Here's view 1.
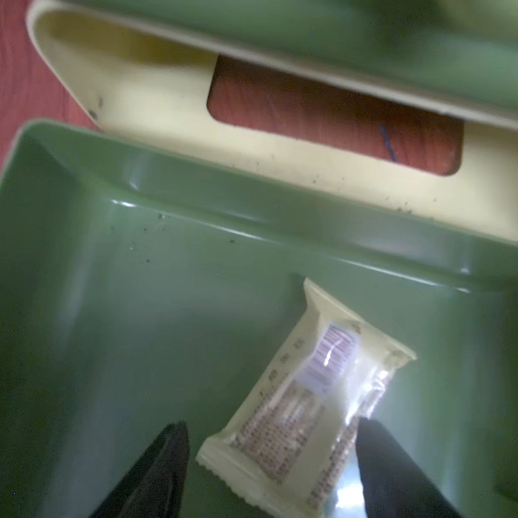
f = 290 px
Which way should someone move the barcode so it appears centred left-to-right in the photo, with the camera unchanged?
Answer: left
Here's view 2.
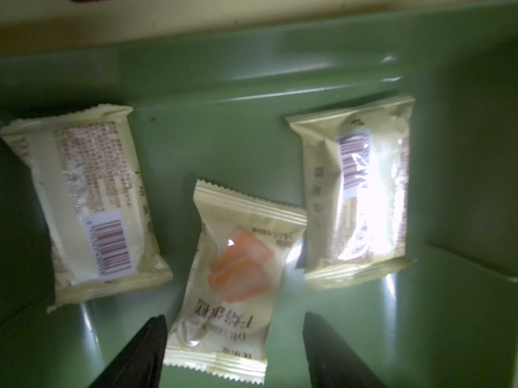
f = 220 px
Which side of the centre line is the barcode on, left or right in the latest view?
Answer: left
